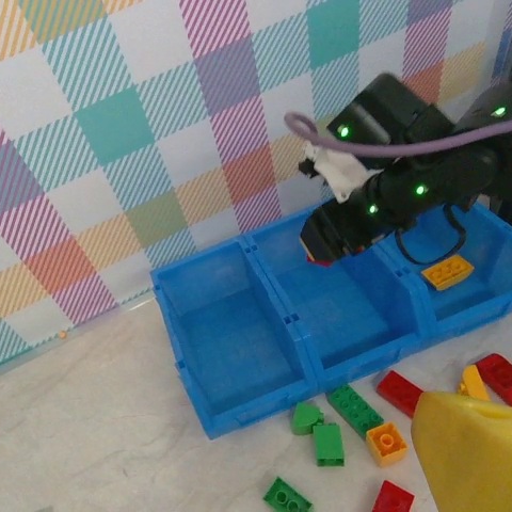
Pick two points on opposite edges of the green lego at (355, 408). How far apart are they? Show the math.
Actual size ≈ 3.5 cm
Endpoints: (345, 419), (364, 400)
Apparent size = √((364 - 345)² + (419 - 400)²) = 27 px
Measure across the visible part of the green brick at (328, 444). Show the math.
Actual size ≈ 3.1 cm
Endpoints: (315, 447), (341, 443)
Apparent size = √((341 - 315)² + (447 - 443)²) = 26 px
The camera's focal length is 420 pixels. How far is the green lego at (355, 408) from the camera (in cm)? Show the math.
Depth = focal length × actual size / apparent size = 420 × 3.5 / 27 = 54.4 cm
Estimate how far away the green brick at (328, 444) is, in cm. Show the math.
Depth = focal length × actual size / apparent size = 420 × 3.1 / 26 = 50.1 cm
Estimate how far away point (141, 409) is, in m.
0.614
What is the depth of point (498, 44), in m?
0.754
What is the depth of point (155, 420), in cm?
59.7
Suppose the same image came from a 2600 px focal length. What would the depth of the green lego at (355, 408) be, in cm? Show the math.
Depth = focal length × actual size / apparent size = 2600 × 3.5 / 27 = 337.0 cm
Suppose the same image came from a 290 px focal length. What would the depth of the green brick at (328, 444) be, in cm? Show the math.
Depth = focal length × actual size / apparent size = 290 × 3.1 / 26 = 34.6 cm
